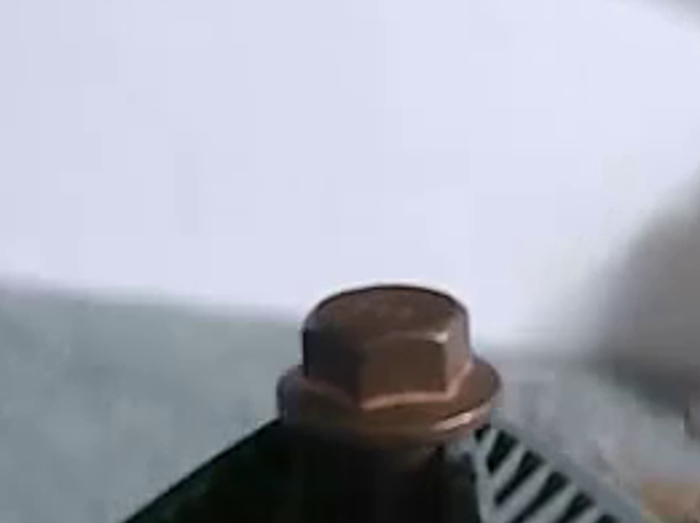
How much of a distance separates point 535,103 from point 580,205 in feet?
0.239

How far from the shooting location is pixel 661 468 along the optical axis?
1.875ft

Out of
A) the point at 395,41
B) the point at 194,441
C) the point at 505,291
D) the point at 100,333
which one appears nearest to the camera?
the point at 194,441

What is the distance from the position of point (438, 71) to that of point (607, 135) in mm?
116

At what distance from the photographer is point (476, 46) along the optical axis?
0.556 meters

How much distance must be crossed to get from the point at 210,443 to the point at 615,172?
0.295 meters

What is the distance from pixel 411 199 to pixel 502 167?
52 mm

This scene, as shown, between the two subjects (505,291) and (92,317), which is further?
(505,291)

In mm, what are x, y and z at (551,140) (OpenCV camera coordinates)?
(101, -61, 601)

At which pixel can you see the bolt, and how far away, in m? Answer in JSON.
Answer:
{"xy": [387, 371], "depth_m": 0.116}

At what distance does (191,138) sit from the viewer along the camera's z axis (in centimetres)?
51.0

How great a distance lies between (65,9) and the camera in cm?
46.2

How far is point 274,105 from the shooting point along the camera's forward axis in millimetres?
521

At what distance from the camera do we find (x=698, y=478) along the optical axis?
0.578 m

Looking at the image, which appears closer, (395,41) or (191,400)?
(191,400)

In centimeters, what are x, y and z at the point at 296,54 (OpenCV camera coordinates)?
(-2.3, -8.8, 51.4)

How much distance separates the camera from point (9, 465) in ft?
1.243

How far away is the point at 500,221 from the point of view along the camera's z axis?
61.1 centimetres
